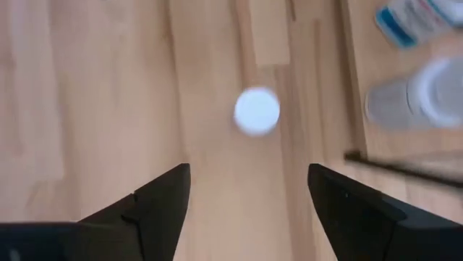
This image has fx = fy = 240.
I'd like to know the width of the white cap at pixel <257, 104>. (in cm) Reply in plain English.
Side to side, the width of the white cap at pixel <257, 104> is about 3.6 centimeters.

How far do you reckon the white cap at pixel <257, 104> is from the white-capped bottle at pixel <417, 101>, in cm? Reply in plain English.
Measured point to point, the white cap at pixel <257, 104> and the white-capped bottle at pixel <417, 101> are 12.0 centimeters apart.

